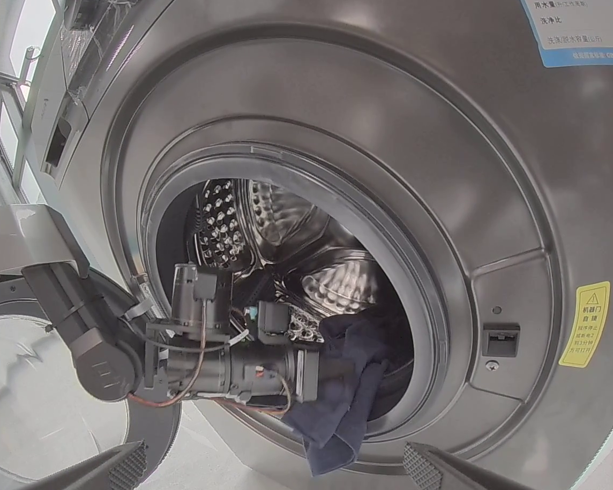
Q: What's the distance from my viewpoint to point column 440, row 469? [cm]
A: 6.4 cm
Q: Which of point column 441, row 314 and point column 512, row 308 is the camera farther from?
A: Point column 441, row 314
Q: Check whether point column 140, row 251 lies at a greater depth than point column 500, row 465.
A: Yep
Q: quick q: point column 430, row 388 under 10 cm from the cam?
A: Nope
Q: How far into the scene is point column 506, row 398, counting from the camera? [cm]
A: 15.1 cm
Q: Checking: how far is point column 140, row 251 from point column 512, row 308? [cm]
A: 35.5 cm
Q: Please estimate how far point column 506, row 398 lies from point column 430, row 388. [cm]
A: 5.5 cm
